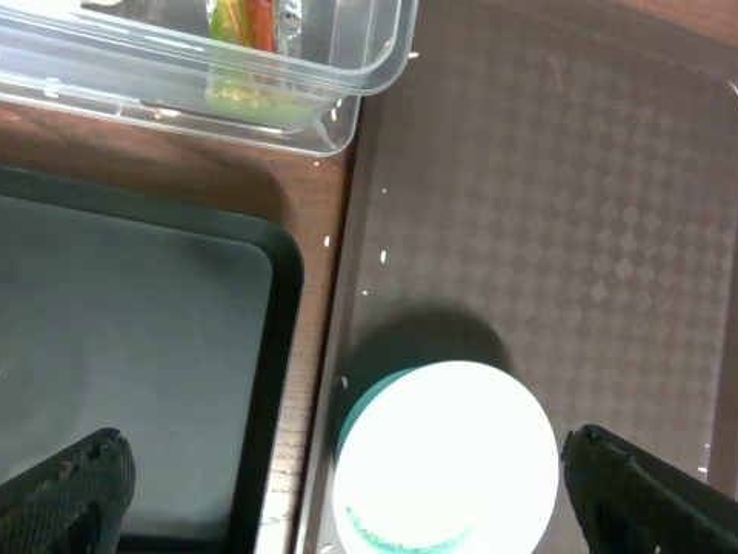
* **the spot at pixel (125, 123) depth:** 24.4 cm
* **the spot at pixel (305, 308) range from camera:** 27.2 cm
* **sensor-to-spot at pixel (219, 225) distance:** 24.5 cm
